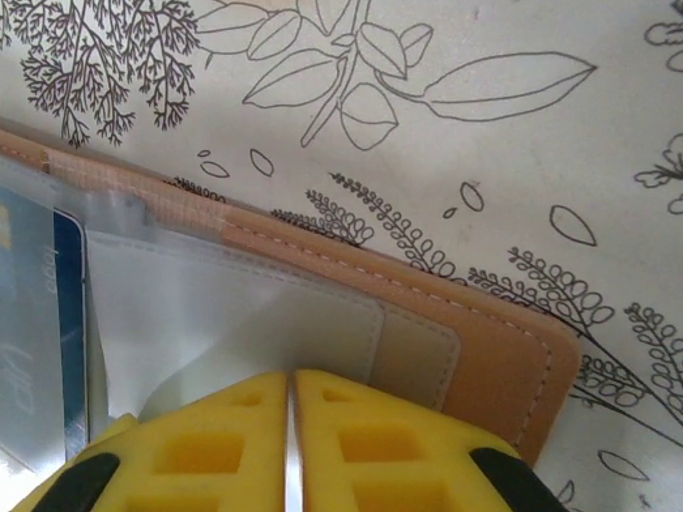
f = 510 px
The distance from the fingertips to the card holder at (456, 350) is three centimetres.
